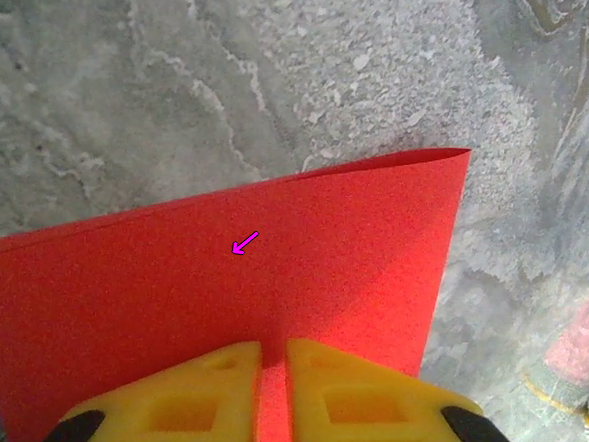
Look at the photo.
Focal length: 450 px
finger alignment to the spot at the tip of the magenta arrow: Left: 0.2 in and up: 1.2 in
